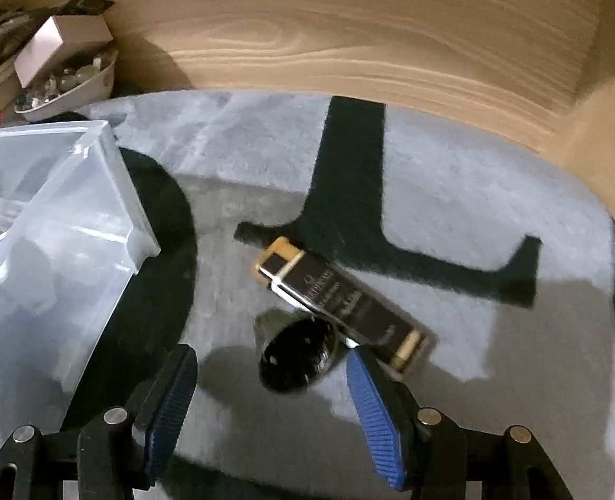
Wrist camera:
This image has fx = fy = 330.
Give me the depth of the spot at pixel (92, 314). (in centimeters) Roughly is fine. It's about 12 cm away.
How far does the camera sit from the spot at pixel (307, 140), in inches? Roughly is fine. The spot at pixel (307, 140) sits about 8 in away.
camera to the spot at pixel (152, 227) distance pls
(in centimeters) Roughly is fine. Its depth is about 16 cm.
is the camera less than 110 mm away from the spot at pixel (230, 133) no
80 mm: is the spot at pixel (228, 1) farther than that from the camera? yes
